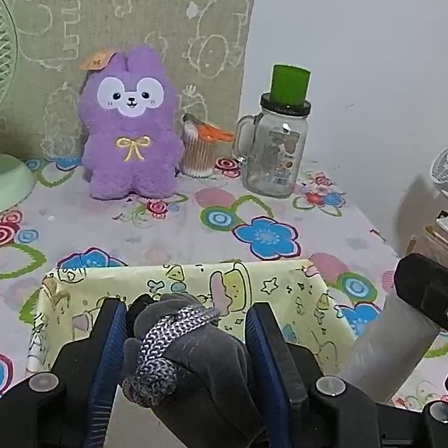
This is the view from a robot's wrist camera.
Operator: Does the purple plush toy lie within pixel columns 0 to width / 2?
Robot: Yes.
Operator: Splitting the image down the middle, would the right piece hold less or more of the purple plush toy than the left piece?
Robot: Less.
